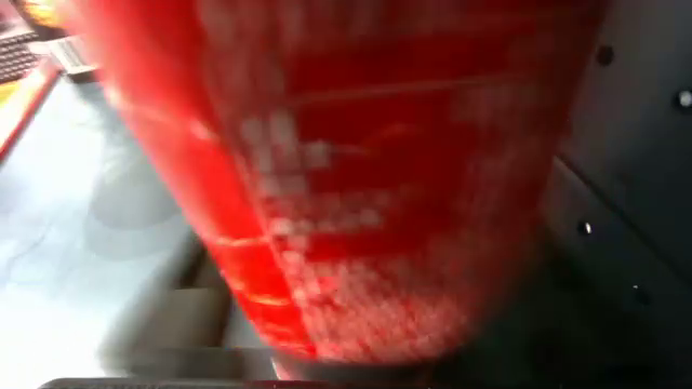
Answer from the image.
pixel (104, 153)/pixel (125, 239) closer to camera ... pixel (125, 239)
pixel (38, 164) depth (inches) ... 9.8
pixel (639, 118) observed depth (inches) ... 3.8
